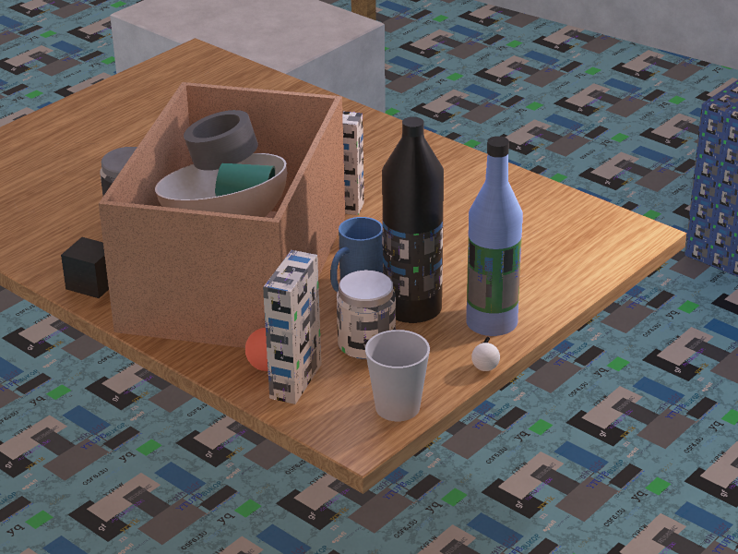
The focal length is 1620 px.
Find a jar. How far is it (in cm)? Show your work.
Location: (363, 310)
Edge pixels: (337, 315), (395, 315)
Span in the image = 395 − 337 = 58 px
Actual span ≈ 8.2 cm
Depth = focal length × actual span ÷ span in the image = 1620 × 8.2 ÷ 58 = 229.0 cm
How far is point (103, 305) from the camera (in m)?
2.433
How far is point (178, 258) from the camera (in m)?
2.275
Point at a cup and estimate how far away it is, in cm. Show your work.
Location: (397, 372)
Edge pixels: (397, 330), (397, 420)
Span in the image = 420 − 330 = 90 px
Actual span ≈ 12.2 cm
Depth = focal length × actual span ÷ span in the image = 1620 × 12.2 ÷ 90 = 219.6 cm
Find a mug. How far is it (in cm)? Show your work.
Location: (358, 247)
Edge pixels: (336, 254), (382, 254)
Span in the image = 382 − 336 = 46 px
Actual span ≈ 7.2 cm
Depth = focal length × actual span ÷ span in the image = 1620 × 7.2 ÷ 46 = 253.6 cm
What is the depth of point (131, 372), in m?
3.665
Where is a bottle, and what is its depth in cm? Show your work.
Location: (413, 224)
Edge pixels: (382, 219), (443, 219)
Span in the image = 443 − 382 = 61 px
Actual span ≈ 8.7 cm
Depth = focal length × actual span ÷ span in the image = 1620 × 8.7 ÷ 61 = 231.0 cm
